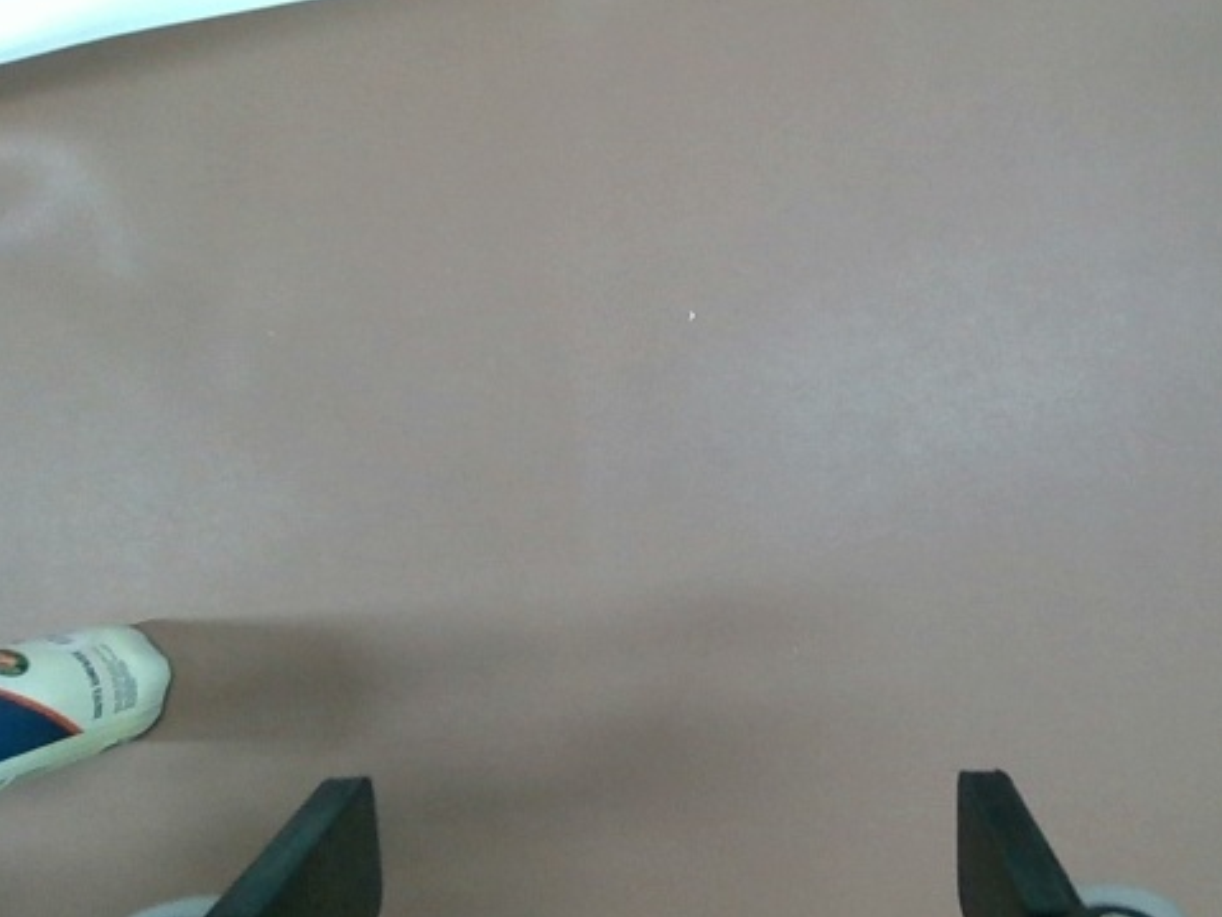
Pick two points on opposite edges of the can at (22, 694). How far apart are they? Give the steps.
Actual size ≈ 6.8 cm
Edges: (3, 646), (51, 767)
Size in the image = √((51 − 3)² + (767 − 646)²) = 130 px
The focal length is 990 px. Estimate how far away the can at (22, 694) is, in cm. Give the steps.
Depth = focal length × actual size / size in the image = 990 × 6.8 / 130 = 51.8 cm
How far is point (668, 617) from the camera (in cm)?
59.0
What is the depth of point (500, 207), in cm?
61.0
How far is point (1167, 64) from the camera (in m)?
0.591
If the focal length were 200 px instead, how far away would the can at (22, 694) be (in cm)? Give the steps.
Depth = focal length × actual size / size in the image = 200 × 6.8 / 130 = 10.5 cm
